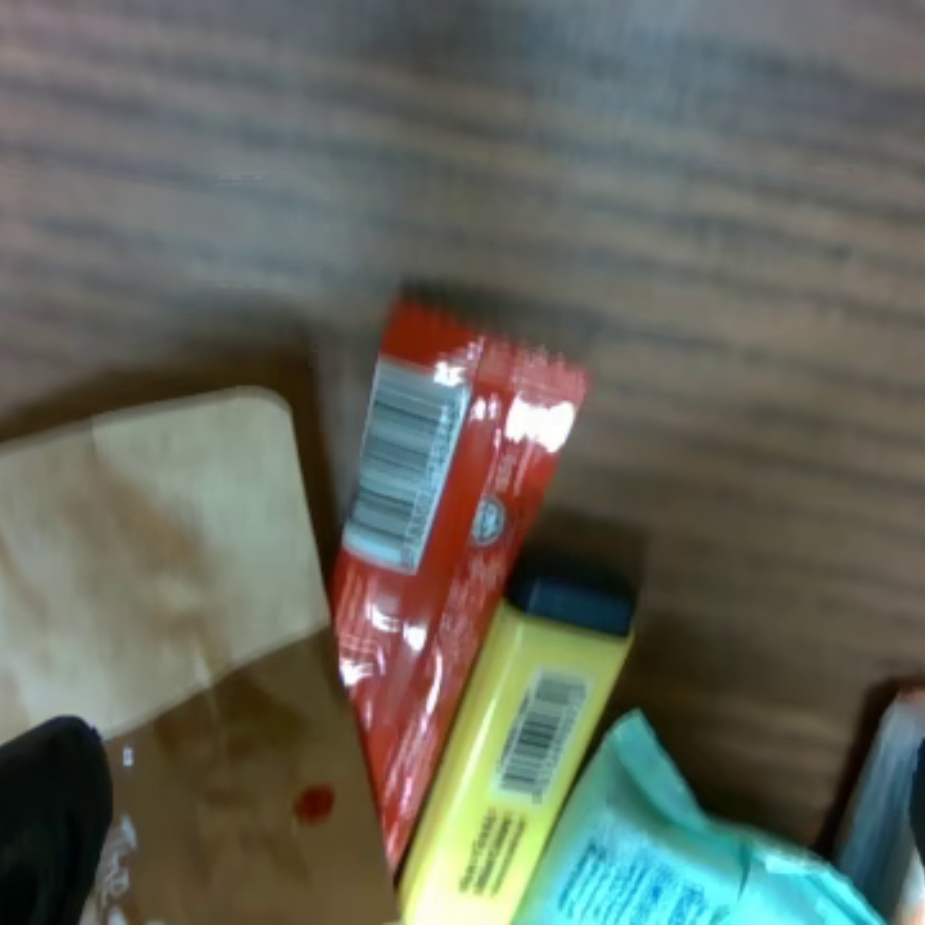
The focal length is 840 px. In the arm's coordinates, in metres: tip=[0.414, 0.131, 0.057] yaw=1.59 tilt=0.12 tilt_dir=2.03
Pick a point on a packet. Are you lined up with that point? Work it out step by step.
Packet: at (476, 399)
Where the gripper would land: (486, 558)
Gap right in the image ≈ -0.001 m
Gap up in the image ≈ 0.027 m
Image right, in the arm's axes = (cos(yaw), sin(yaw)) = (cos(1.59), sin(1.59)) = (-0.019, 1.000)
Image up, in the arm's axes = (-sin(yaw), cos(yaw)) = (-1.000, -0.019)
Move = gap right · image right + gap up · image up = -0.001 · (-0.019, 1.000) + 0.027 · (-1.000, -0.019) = (-0.027, -0.002) m
New position = tip + move = (0.414, 0.131) + (-0.027, -0.002) = (0.387, 0.129) m
Distance to move = √((-0.027)² + (-0.002)²) = 0.027 m
Lined up (within 0.02 m)? 0.027 ≥ 0.02, so no
